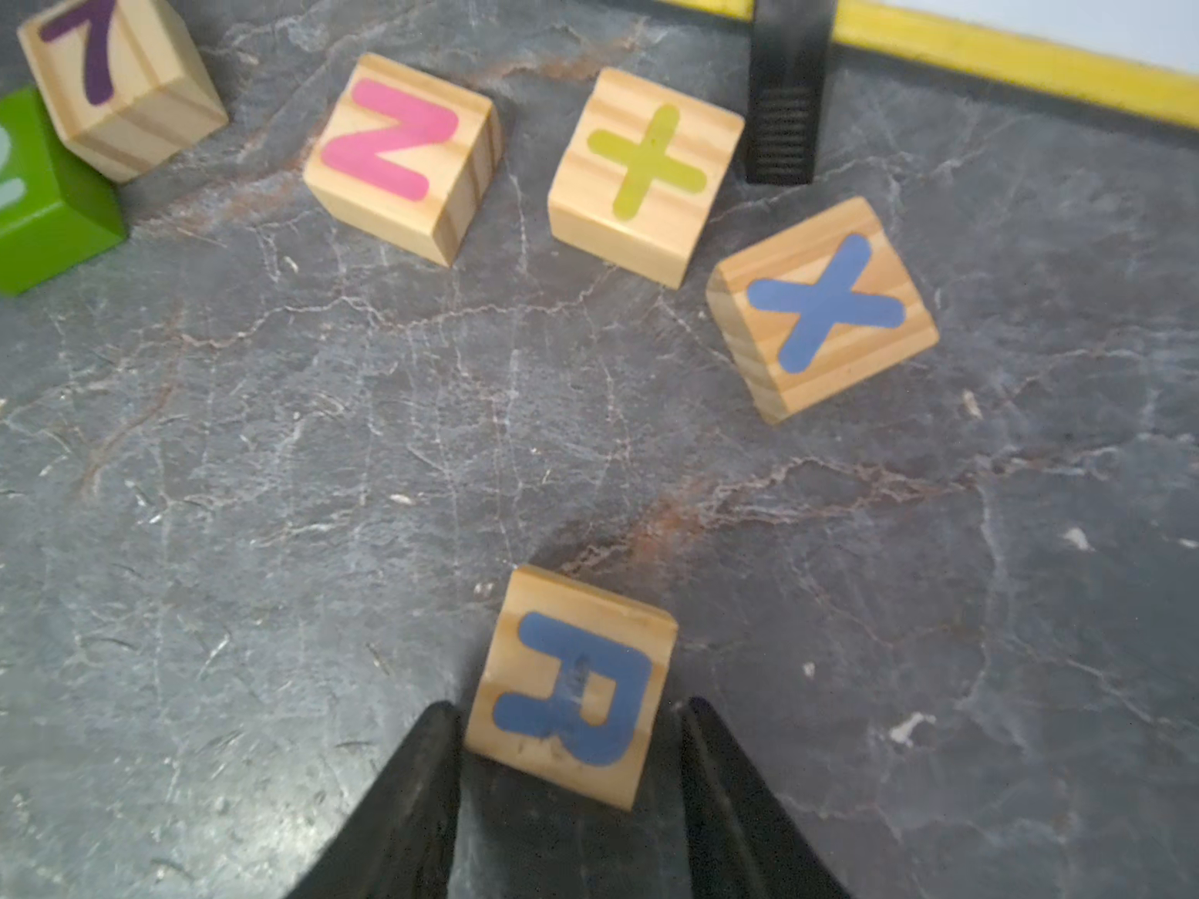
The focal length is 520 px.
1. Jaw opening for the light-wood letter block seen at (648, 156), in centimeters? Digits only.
2.9
